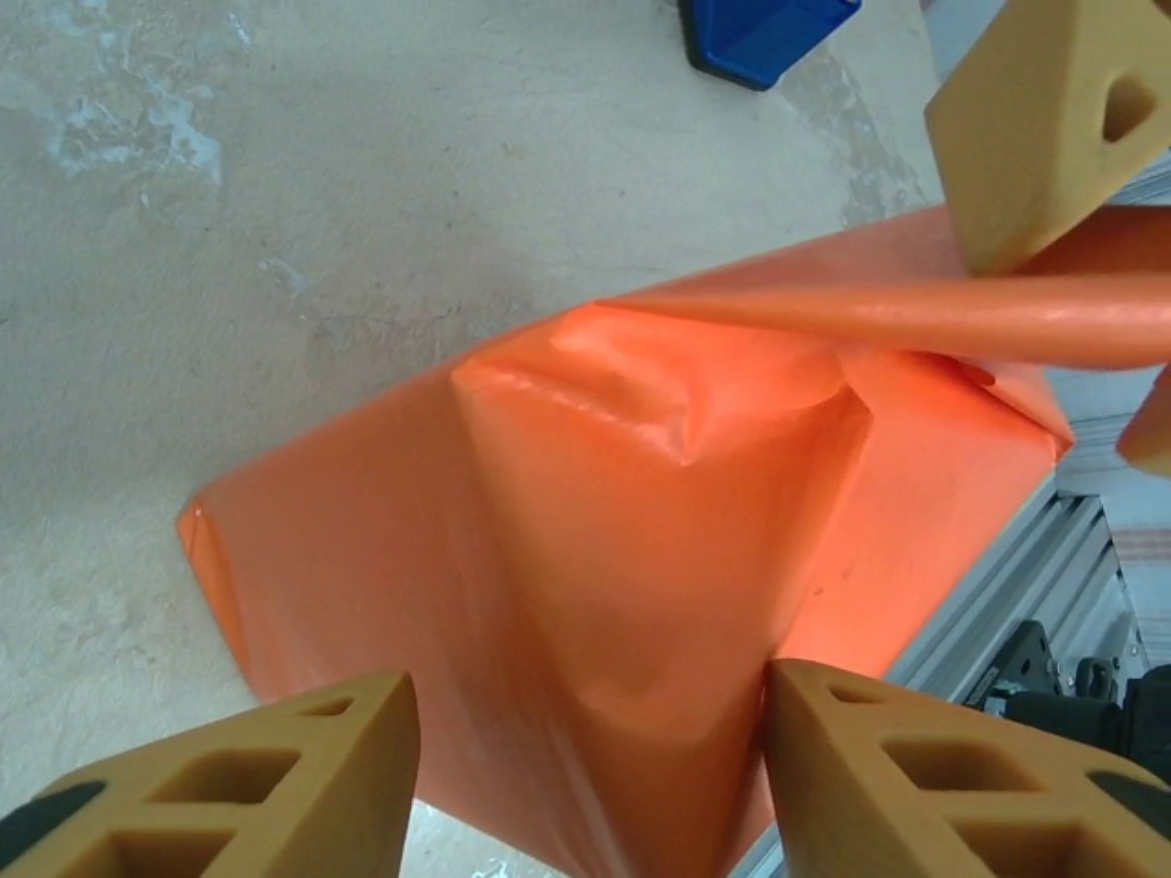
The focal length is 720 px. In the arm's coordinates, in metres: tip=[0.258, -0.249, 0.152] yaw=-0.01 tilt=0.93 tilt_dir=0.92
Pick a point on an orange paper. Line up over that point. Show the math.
Orange paper: pixel (681, 483)
Spot straight below the gripper: (584, 694)
Offset right in the picture ≈ -0.002 m
Offset up in the picture ≈ 0.025 m
Picture right, in the arm's axes = (cos(yaw), sin(yaw)) = (cos(-0.01), sin(-0.01)) = (1.000, -0.010)
Picture up, in the arm's axes = (-sin(yaw), cos(yaw)) = (0.010, 1.000)
Move = offset right × picture right + offset up × picture up = -0.002 × (1.000, -0.010) + 0.025 × (0.010, 1.000) = (-0.002, 0.025) m
Goal = tip + move = (0.258, -0.249) + (-0.002, 0.025) = (0.256, -0.224) m
Distance to move = √((-0.002)² + 0.025²) = 0.025 m
Lined up already (within 0.02 m)? 0.025 ≥ 0.02, so no
